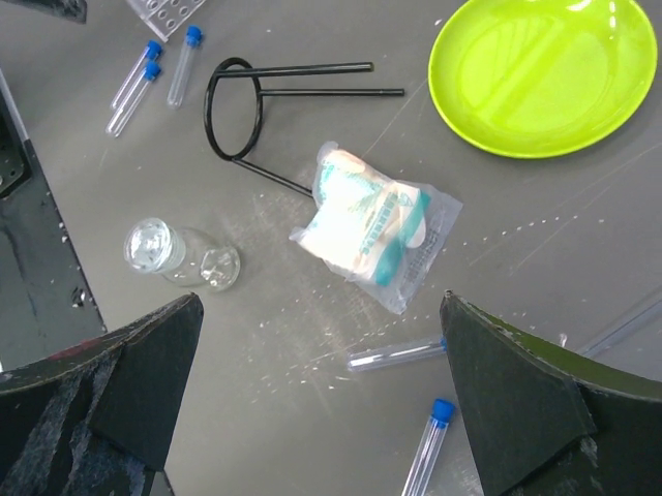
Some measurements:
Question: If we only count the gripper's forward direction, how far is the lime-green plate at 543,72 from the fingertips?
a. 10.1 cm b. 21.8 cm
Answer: b.

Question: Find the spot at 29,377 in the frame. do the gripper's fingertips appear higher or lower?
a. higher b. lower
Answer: a.

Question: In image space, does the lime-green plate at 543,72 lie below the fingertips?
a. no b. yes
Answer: a.

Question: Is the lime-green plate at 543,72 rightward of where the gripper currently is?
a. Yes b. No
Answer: a.

